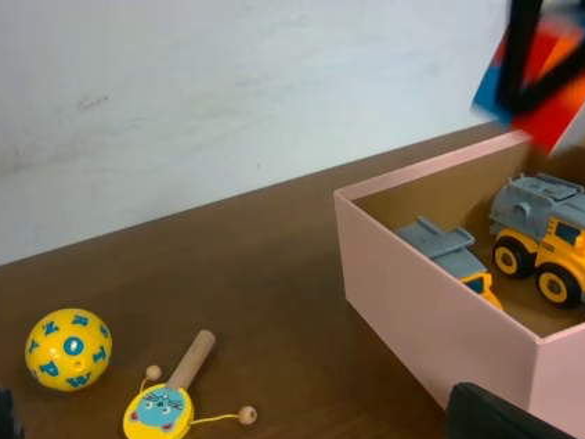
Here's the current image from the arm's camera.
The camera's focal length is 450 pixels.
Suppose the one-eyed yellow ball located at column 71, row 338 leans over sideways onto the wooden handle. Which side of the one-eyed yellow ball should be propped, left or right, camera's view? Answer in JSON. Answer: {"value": "right"}
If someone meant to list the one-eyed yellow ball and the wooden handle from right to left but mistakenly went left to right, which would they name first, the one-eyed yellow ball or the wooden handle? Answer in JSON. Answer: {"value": "the one-eyed yellow ball"}
